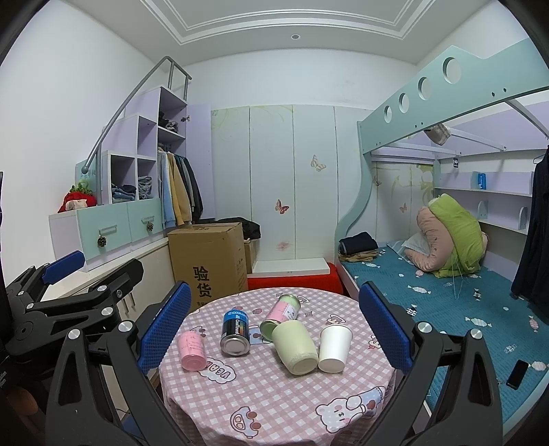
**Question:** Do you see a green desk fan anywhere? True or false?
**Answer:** False

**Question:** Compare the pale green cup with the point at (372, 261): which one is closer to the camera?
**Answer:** pale green cup

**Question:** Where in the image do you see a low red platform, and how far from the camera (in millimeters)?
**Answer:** (294, 281), 1590 mm

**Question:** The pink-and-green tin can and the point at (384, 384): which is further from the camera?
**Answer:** pink-and-green tin can

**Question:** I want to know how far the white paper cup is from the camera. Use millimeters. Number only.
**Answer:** 338

